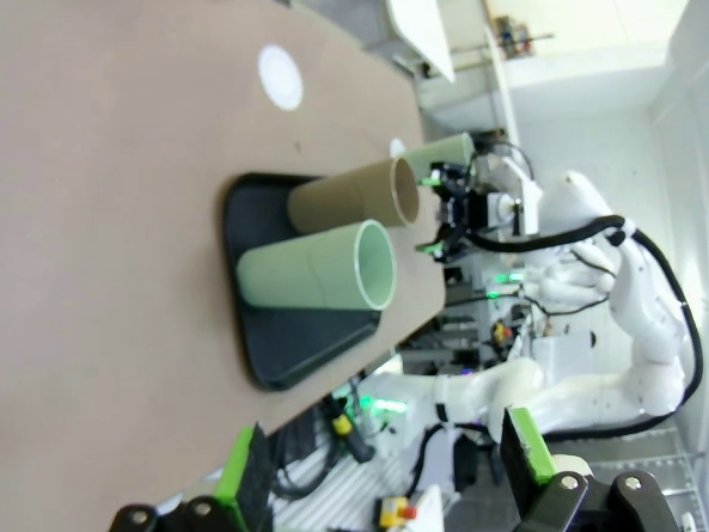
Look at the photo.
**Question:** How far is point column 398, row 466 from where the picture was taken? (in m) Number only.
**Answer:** 1.137

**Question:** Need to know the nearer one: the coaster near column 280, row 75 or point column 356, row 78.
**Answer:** coaster near column 280, row 75

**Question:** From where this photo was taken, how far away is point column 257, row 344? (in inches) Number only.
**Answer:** 19.3

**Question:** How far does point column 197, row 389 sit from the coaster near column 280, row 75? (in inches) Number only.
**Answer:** 17.0

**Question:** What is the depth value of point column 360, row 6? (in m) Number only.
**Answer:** 2.588

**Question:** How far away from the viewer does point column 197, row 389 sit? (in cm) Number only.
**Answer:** 40.8

